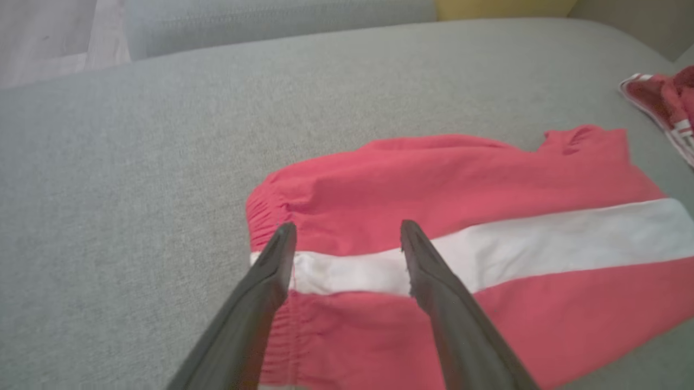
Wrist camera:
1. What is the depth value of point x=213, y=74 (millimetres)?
244 mm.
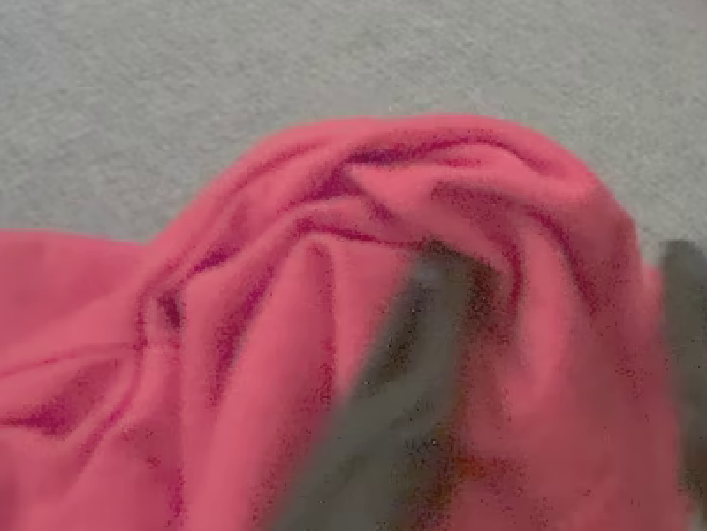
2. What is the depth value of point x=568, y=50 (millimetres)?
269 mm.
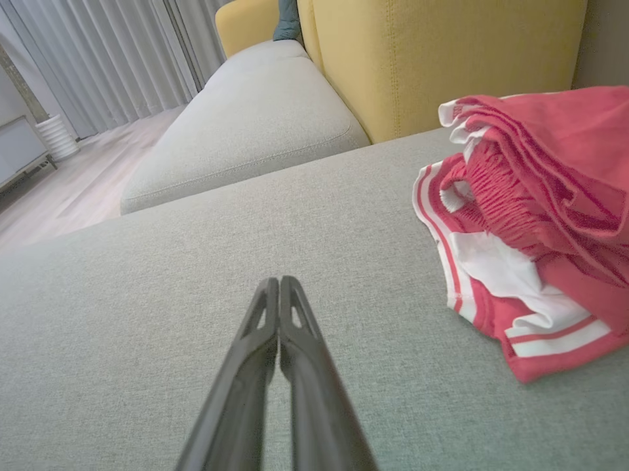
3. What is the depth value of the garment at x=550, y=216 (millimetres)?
165 mm.
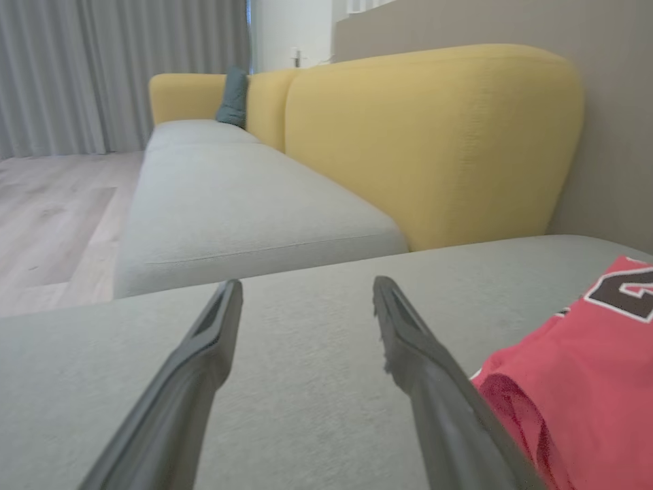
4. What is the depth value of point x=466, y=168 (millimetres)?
625 mm.
